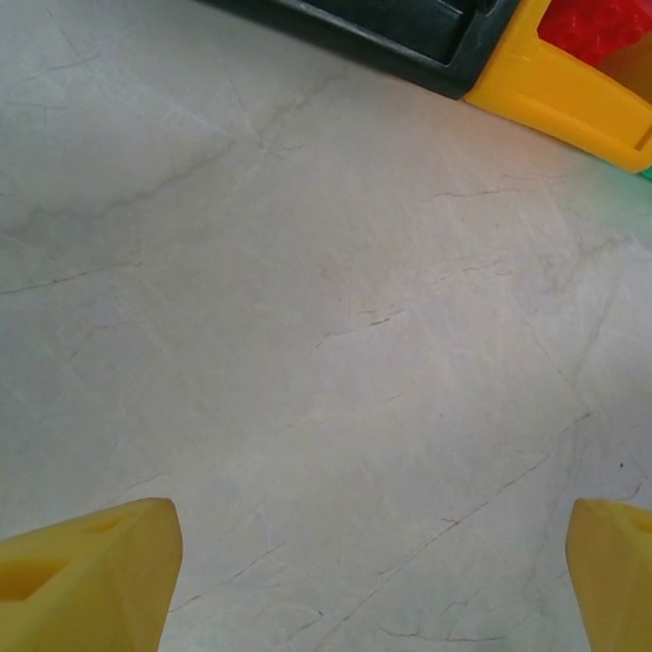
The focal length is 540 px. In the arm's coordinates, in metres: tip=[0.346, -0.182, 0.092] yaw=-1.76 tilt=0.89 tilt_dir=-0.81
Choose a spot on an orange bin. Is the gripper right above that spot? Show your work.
Orange bin: pixel (620, 109)
Spot straight below the gripper: (221, 501)
Error right in the image: about 0.146 m
Error up in the image: about 0.156 m
Image right, in the arm's axes = (cos(yaw), sin(yaw)) = (cos(-1.76), sin(-1.76)) = (-0.188, -0.982)
Image up, in the arm's axes = (-sin(yaw), cos(yaw)) = (0.982, -0.188)
Move = error right * image right + error up * image up = 0.146 * (-0.188, -0.982) + 0.156 * (0.982, -0.188) = (0.126, -0.173) m
Goal = tip + move = (0.346, -0.182) + (0.126, -0.173) = (0.472, -0.355) m
Distance to move = sqrt(0.126^2 + (-0.173)^2) = 0.214 m
Lined up (within 0.02 m)? 0.214 >= 0.02, so no
